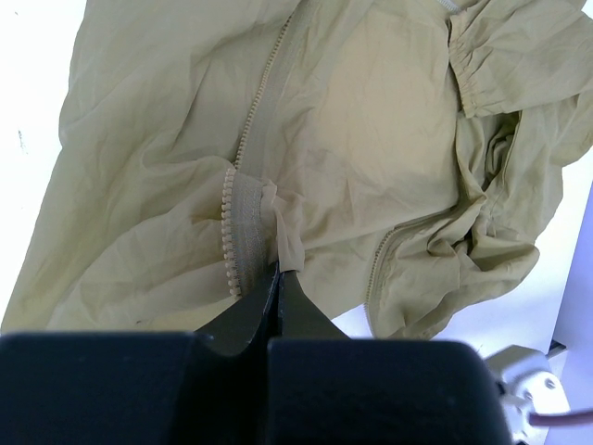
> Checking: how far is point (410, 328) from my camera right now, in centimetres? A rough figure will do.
38 centimetres
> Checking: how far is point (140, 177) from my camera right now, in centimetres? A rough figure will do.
23 centimetres
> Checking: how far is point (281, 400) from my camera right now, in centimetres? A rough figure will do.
3 centimetres
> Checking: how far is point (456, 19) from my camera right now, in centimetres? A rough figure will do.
32 centimetres
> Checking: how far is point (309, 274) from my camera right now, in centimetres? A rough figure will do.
32 centimetres
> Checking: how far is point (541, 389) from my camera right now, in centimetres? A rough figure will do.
25 centimetres
